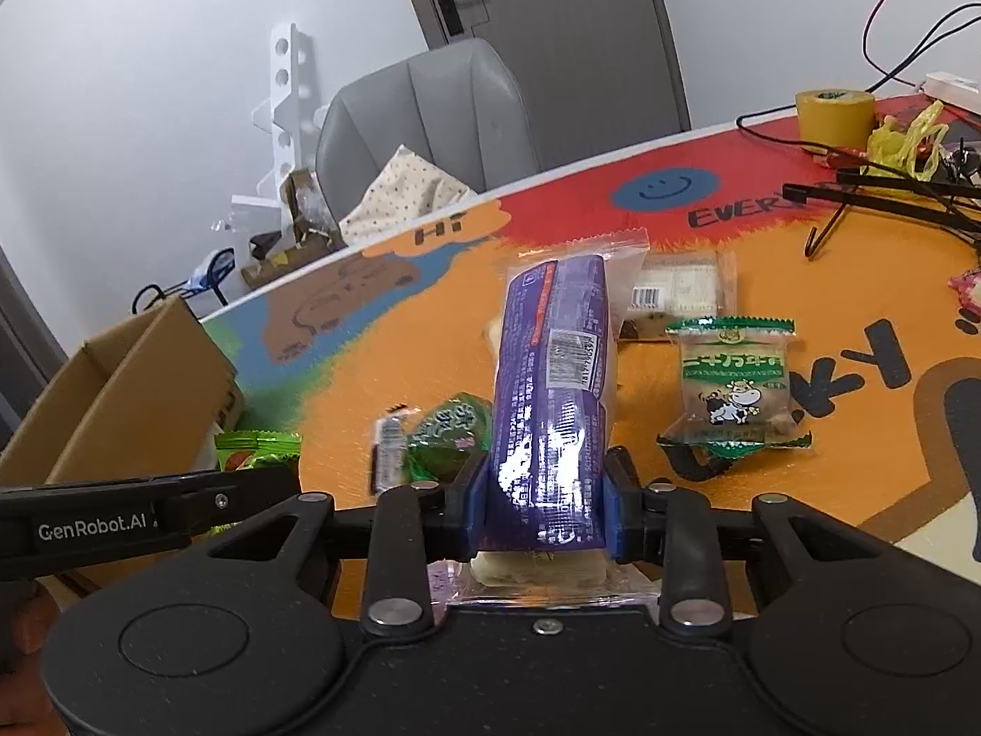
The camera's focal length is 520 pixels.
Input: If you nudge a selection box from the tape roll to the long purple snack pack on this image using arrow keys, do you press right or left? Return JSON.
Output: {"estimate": "left"}
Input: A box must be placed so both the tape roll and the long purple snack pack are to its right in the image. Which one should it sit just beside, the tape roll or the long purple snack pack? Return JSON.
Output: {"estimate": "the long purple snack pack"}
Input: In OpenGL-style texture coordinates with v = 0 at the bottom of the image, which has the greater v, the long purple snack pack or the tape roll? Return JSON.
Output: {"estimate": "the tape roll"}
